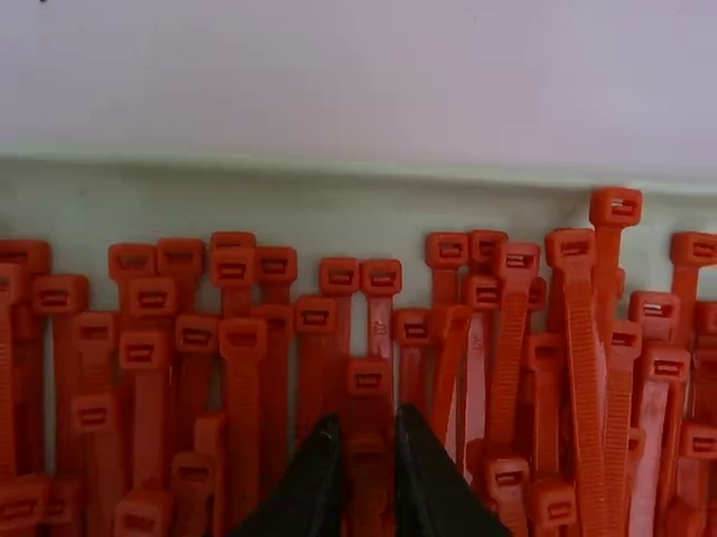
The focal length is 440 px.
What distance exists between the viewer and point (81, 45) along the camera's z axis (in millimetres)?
102

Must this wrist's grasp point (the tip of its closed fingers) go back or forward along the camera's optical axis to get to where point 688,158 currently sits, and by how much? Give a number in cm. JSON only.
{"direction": "forward", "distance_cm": 2.1}

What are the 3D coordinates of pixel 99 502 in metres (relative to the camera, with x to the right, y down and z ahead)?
(-0.057, 0.049, 0.091)

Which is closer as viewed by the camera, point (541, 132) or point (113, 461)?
point (113, 461)

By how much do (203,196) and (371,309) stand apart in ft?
0.153

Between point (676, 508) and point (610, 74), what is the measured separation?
111 millimetres

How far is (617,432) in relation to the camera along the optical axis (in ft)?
0.321

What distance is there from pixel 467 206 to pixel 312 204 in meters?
0.037

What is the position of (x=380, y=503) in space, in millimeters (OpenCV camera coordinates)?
(3, 52, 97)

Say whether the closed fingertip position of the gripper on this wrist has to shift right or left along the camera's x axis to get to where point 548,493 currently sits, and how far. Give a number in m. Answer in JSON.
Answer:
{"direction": "right", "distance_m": 0.039}

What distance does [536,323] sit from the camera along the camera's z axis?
4.11 inches

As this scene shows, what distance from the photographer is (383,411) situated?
100 mm

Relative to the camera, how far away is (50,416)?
3.74 inches

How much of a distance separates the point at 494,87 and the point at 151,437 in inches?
4.53

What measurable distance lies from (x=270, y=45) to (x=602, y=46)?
0.087 metres

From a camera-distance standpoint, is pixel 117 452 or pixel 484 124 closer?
pixel 117 452

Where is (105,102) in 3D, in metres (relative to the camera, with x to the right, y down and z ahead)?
(-0.062, -0.040, 0.102)

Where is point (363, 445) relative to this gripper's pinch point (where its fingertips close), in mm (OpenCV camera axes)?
(-2, 4, 2)

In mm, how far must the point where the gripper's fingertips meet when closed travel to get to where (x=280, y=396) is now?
21

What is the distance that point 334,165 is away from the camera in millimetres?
101

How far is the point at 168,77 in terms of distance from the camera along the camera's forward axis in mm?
104

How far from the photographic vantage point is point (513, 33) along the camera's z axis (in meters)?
0.113

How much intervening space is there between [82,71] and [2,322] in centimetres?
6.0

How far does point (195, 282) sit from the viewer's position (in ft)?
0.319

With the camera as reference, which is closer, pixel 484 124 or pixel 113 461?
pixel 113 461
